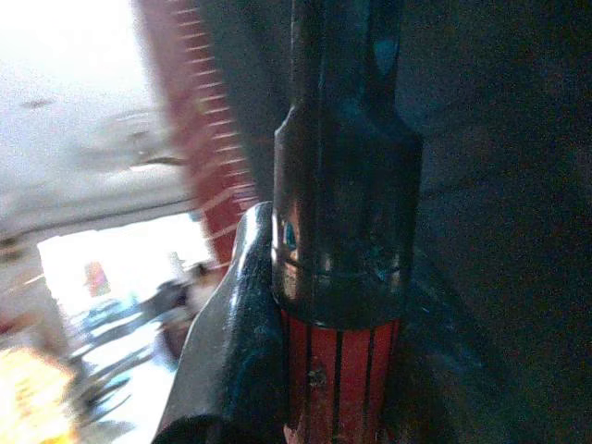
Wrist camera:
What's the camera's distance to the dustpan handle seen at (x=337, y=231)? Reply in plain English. It's roughly 5.5 centimeters from the lens.
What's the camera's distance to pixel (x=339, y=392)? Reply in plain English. It's roughly 6.2 centimeters from the lens.
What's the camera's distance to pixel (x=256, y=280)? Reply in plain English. It's roughly 6.4 centimeters from the lens.
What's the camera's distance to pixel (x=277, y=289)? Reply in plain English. It's roughly 6.3 centimeters from the lens.
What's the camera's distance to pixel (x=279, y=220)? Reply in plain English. It's roughly 6.1 centimeters from the lens.
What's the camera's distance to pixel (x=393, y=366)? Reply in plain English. It's roughly 6.1 centimeters from the lens.
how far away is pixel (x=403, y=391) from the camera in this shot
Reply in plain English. I'd estimate 5.8 centimeters.
